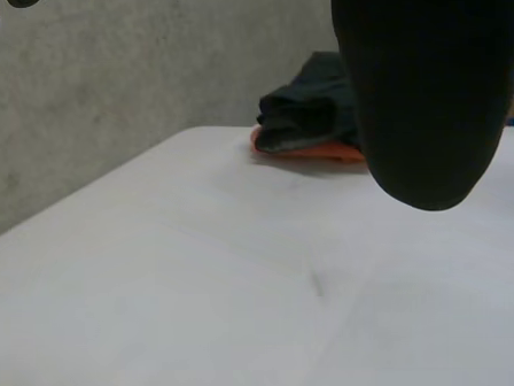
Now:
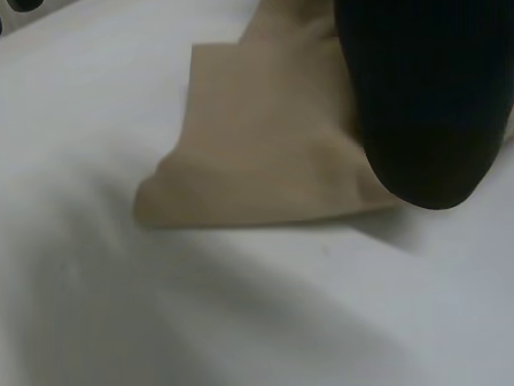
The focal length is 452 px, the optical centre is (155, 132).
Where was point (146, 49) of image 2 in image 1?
out of view
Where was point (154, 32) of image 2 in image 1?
[38, 352]
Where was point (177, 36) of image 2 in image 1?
[60, 367]
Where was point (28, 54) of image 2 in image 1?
out of view
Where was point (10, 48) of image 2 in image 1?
out of view
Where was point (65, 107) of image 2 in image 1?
out of view
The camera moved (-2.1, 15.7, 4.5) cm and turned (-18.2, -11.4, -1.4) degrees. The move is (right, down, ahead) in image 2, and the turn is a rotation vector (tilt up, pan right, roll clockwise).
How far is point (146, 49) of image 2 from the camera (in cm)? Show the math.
Match in image 1: out of view, so can't triangulate
Depth by eye: about 40.1 cm
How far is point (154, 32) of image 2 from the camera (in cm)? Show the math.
Match in image 1: (38, 352)
Lens distortion: small
Corrected for the turn = (38, 352) rotated by (18.2, 11.4, 1.4) degrees = (134, 188)
Disparity in y = 188 - 32 = 156 px
Pixels from centre = 188 - 132 = 56 px
Depth = (focal length * move down - pixels from centre * move ahead) / disparity = (452 * 15.7 - 56 * 4.5) / 156 = (7096.4 - 252) / 156 = 6844.4 / 156 = 43.9 cm
